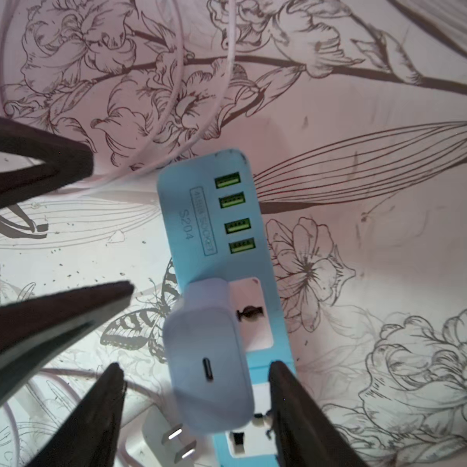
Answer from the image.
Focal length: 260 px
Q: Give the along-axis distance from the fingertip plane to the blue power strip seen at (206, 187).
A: About 6.6 centimetres.
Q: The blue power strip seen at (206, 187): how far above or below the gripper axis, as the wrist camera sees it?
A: Up: 4.6 centimetres.
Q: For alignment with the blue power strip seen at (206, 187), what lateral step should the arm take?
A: Right: 0.4 centimetres.
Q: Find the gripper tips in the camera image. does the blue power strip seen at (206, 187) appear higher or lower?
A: Higher.
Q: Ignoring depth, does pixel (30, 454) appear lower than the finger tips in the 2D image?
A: Yes.
